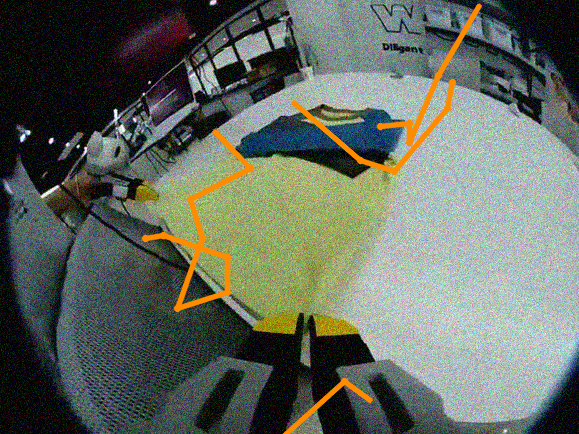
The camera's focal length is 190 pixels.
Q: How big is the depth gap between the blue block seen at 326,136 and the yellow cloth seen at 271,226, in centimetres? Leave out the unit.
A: 9.1
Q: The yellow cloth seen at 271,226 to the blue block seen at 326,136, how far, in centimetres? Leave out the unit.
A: 20.3
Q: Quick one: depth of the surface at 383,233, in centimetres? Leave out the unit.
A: 18.4
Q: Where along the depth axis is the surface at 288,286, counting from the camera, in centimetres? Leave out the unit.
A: 16.9
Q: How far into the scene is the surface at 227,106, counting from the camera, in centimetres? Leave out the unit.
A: 207.6
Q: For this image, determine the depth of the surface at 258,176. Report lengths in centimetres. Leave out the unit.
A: 30.2
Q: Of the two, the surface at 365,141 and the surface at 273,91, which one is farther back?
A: surface at 273,91
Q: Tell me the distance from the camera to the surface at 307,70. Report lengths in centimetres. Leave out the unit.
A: 79.8
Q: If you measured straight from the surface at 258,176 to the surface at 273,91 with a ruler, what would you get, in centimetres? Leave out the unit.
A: 236.1
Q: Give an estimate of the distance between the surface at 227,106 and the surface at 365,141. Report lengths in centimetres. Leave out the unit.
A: 258.5
